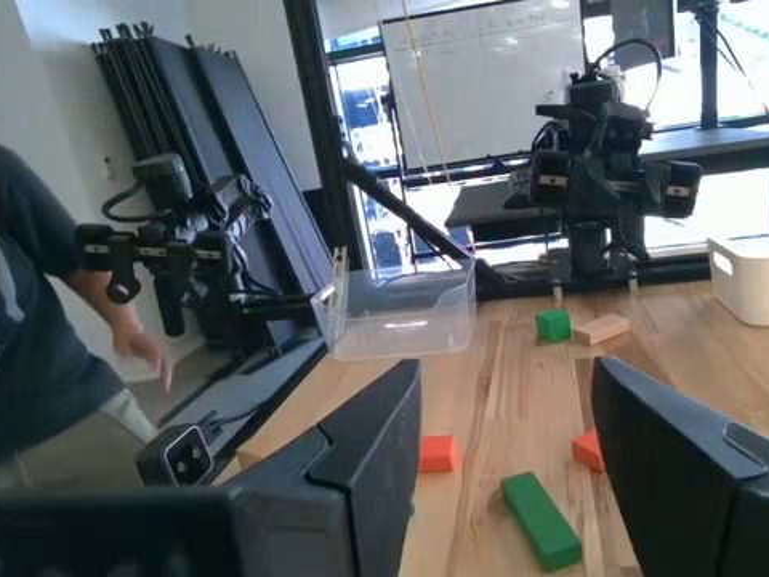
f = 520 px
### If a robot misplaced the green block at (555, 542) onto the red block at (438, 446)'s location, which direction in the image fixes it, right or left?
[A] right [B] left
A

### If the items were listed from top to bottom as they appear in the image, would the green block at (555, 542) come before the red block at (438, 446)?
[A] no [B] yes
A

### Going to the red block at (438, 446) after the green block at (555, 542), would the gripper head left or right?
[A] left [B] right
A

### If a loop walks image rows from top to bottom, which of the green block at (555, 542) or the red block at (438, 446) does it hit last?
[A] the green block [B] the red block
A

